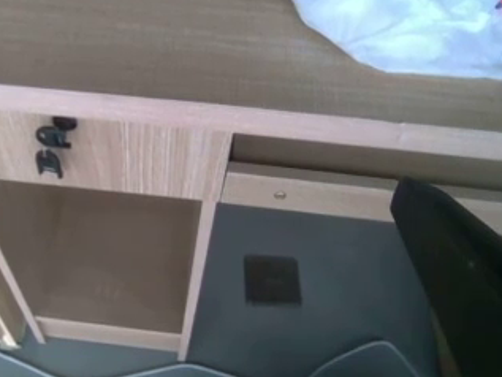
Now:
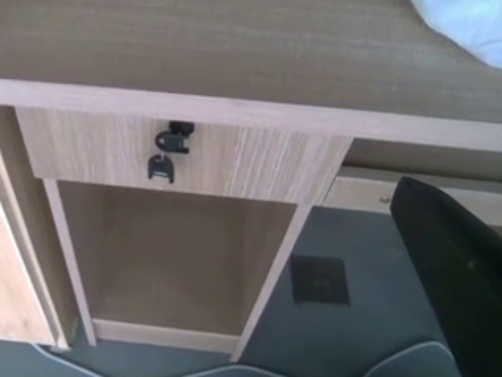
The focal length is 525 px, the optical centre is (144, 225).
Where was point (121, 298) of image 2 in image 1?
[65, 297]
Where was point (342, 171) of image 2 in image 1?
[231, 167]
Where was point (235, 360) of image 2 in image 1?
[182, 359]
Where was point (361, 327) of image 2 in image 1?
[309, 326]
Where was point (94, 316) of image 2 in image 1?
[38, 313]
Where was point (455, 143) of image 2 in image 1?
[323, 137]
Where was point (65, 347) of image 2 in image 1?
[13, 345]
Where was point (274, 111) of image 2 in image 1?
[143, 106]
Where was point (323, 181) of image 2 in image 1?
[215, 176]
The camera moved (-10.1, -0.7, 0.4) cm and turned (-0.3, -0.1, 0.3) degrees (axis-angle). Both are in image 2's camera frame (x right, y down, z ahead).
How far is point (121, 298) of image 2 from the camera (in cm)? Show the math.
Same point in image 1: (65, 297)
Lens distortion: small
Without the rotation = (65, 297) rotated by (0.3, 0.1, -0.3) degrees = (66, 295)
Shift in x = 66 - 121 = -55 px
Pixels from centre = 66 - 144 = -78 px
Depth = (focal length * move right - pixels from centre * move ahead) / shift = (525 * (-10.1) - (-78) * 0.4) / (-55) = (-5302.5 - (-31.2)) / (-55) = -5271.3 / (-55) = 95.8 cm
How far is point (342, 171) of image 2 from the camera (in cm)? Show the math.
Same point in image 1: (231, 167)
Lens distortion: small
Without the rotation = (231, 167) rotated by (0.3, 0.1, -0.3) degrees = (232, 164)
Shift in x = 232 - 342 = -110 px
Pixels from centre = 232 - 144 = 88 px
Depth = (focal length * move right - pixels from centre * move ahead) / shift = (525 * (-10.1) - 88 * 0.4) / (-110) = (-5302.5 - 35.2) / (-110) = -5337.7 / (-110) = 48.5 cm
